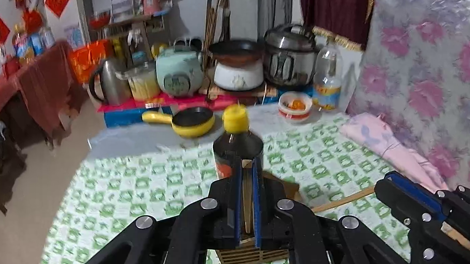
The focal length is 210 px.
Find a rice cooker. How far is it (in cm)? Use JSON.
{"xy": [290, 44], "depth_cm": 86.2}
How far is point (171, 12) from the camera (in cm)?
204.2
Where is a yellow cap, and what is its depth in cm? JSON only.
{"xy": [235, 116], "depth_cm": 27.5}
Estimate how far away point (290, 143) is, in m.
0.62
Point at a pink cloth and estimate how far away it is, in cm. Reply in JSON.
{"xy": [367, 130], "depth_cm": 56.9}
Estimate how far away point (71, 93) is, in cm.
151.4
